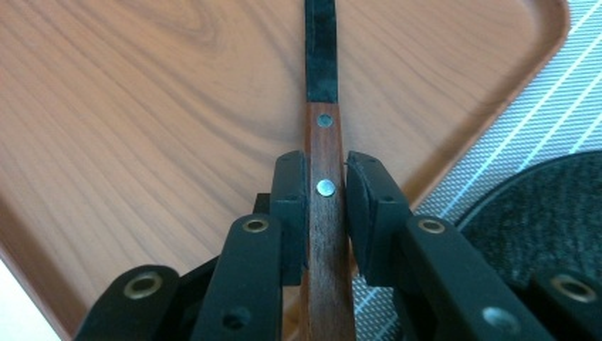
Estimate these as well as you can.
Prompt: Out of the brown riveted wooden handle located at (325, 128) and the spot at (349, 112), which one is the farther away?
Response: spot at (349, 112)

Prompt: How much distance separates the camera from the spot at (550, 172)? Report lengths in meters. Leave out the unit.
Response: 0.119

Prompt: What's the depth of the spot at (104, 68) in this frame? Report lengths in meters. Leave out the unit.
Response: 0.143

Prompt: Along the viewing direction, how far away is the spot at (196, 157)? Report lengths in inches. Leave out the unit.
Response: 5.3

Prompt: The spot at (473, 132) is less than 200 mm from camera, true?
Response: Yes.

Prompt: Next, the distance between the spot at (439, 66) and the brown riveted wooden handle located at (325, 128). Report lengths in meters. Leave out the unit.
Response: 0.080

